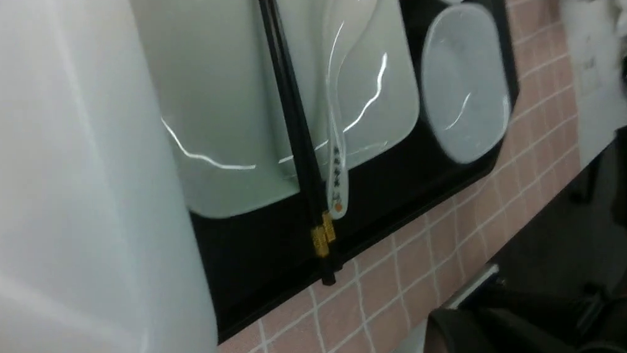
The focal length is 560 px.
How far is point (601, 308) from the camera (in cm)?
48.2
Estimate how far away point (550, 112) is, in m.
0.615
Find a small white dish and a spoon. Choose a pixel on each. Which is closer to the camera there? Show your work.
Small white dish: pixel (465, 85), depth ≈ 48.2 cm
Spoon: pixel (349, 0), depth ≈ 38.0 cm
Comparison: 38.0 < 48.2
Closer: spoon
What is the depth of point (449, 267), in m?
0.491
